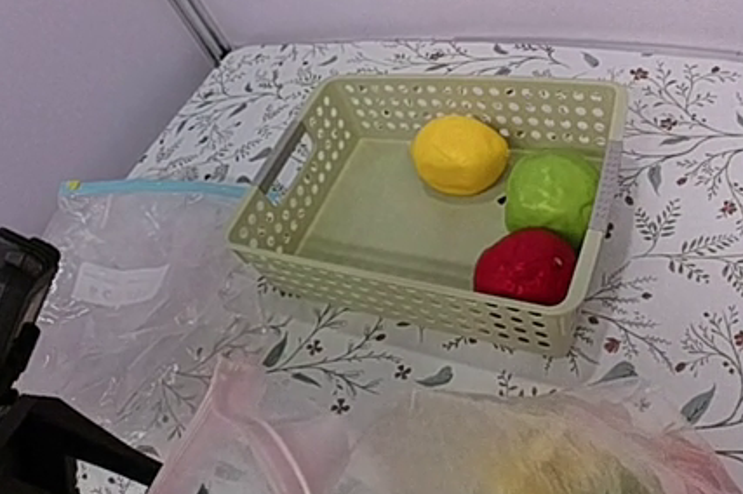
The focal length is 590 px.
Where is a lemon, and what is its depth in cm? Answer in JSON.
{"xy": [460, 155], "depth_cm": 46.7}
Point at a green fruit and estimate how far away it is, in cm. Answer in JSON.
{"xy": [554, 185], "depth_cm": 38.6}
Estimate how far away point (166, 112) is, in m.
0.907
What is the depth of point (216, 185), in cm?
66.5
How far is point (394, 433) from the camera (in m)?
0.404
